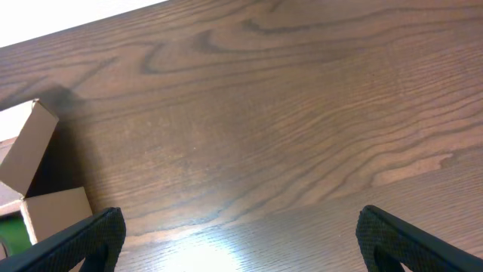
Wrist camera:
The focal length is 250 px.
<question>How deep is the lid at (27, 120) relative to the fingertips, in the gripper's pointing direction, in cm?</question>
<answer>21.0</answer>
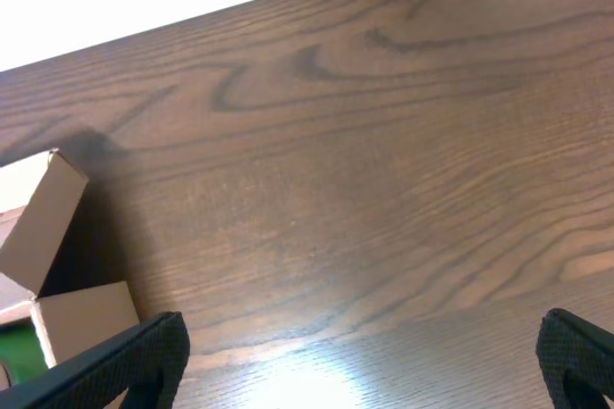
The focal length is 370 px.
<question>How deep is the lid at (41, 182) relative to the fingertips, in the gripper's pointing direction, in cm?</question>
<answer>21.0</answer>
